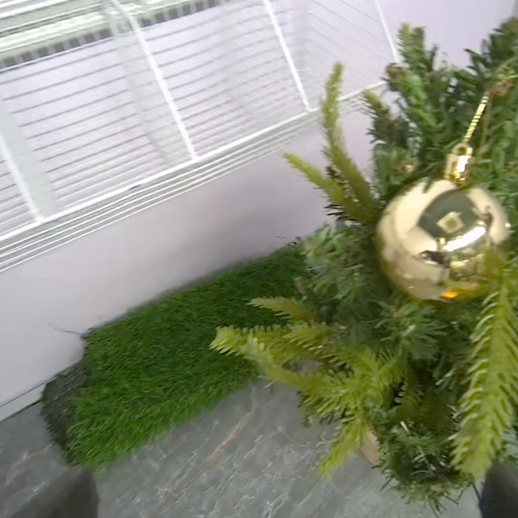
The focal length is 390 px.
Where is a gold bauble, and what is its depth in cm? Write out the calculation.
Position in the image: (445, 221)
Edge pixels: (389, 204), (482, 264)
Size in the image = sqrt((482 - 389)^2 + (264 - 204)^2) = 111 px
Physical size ≈ 4.7 cm
Depth = focal length * physical size / size in the image = 390 * 4.7 / 111 = 16.5 cm
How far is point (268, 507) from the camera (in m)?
0.423
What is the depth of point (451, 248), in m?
0.170
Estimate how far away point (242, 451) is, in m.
0.463
